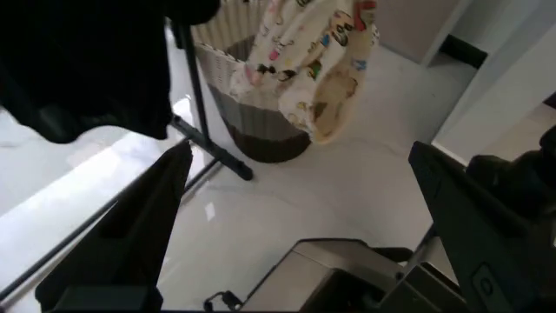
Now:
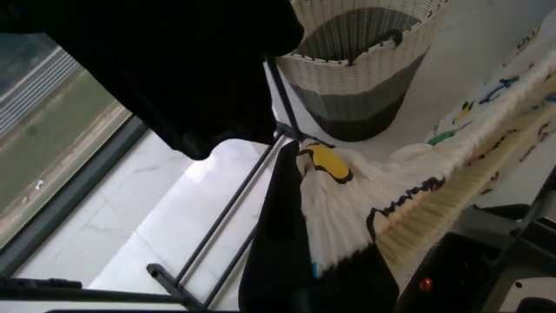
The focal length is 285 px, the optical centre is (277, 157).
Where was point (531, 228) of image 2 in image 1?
[414, 272]
